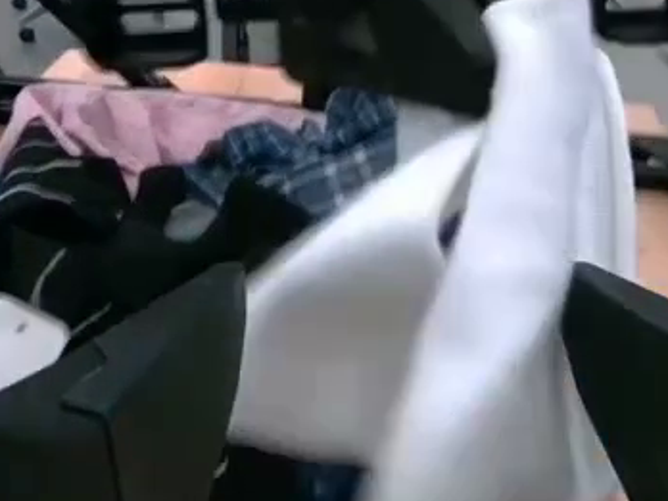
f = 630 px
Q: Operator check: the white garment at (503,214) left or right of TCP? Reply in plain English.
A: To line up with the white garment at (503,214), the gripper must shift right.
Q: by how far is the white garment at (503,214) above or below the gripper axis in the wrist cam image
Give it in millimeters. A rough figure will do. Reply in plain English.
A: In the gripper's frame, the white garment at (503,214) sits relative to its pointing line, up or down, at 18 mm up.
